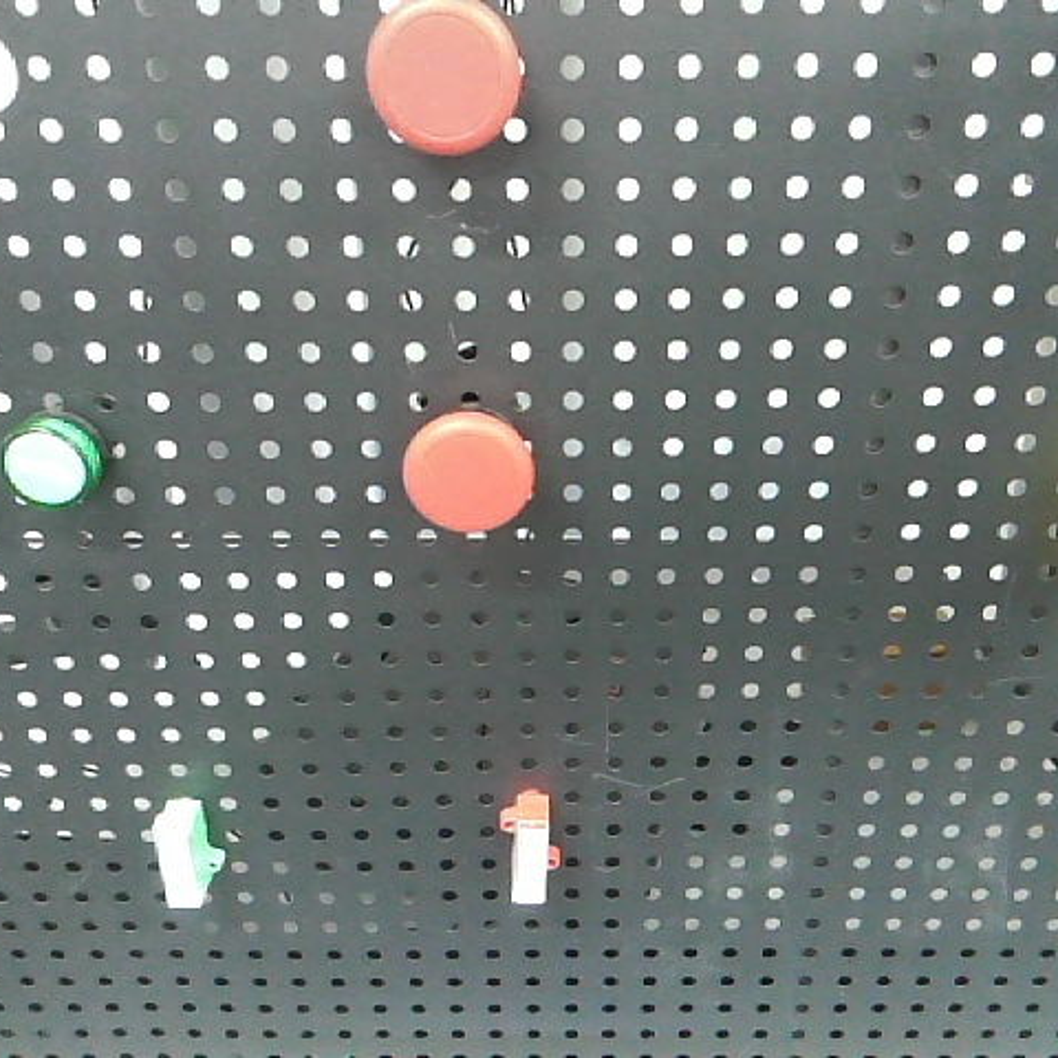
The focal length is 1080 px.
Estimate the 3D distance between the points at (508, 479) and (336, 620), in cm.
8.8
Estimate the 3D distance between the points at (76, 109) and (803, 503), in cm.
24.1
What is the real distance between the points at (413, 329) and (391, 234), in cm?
2.8
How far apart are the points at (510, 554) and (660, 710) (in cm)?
8.2
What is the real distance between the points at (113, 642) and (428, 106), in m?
0.212
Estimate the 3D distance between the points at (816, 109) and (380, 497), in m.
0.173
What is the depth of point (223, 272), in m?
0.315
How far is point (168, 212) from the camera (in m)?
0.308
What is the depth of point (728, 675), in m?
0.380
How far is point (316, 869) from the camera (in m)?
0.417
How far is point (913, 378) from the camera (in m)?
0.332
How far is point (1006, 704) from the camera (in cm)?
38.7
